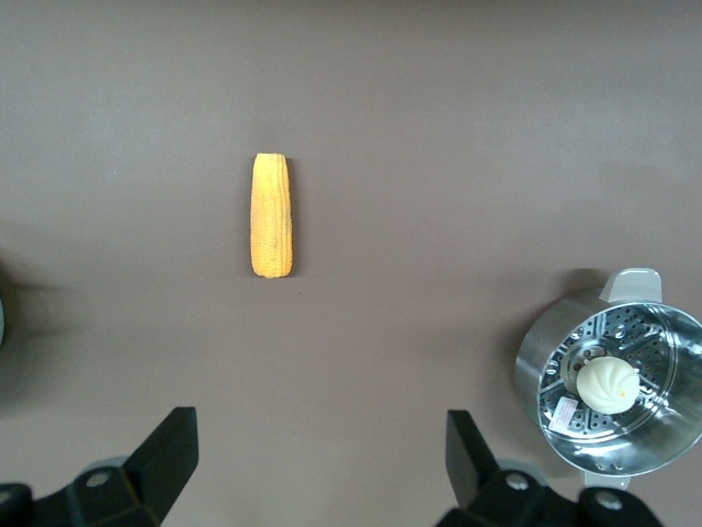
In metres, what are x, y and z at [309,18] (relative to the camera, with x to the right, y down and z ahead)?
(-0.054, -0.303, 0.517)

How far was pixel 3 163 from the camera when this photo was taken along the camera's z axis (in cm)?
53.9

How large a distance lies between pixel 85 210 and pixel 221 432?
358 mm

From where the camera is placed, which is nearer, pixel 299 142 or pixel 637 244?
pixel 299 142

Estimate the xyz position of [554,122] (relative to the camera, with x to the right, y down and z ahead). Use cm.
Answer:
(26.0, -18.5, 54.7)

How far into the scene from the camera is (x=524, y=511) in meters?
0.094

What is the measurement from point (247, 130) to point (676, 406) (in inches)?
27.55

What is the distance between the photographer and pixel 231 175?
0.549m

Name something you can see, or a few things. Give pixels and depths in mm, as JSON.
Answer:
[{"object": "white bun", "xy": [606, 384], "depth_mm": 574}, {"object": "perforated steamer pot", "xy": [533, 368], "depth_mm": 560}]

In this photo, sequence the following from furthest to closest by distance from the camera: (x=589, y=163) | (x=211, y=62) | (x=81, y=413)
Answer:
(x=81, y=413)
(x=589, y=163)
(x=211, y=62)

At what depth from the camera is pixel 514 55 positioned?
20.89 inches

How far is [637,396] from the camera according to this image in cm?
61.2

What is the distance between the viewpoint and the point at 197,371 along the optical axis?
0.596 metres

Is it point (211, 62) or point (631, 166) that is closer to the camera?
point (211, 62)

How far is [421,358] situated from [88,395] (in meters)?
0.478

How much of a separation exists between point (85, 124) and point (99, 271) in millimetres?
190

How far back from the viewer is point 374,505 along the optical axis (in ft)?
2.110

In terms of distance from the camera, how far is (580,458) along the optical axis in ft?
1.959
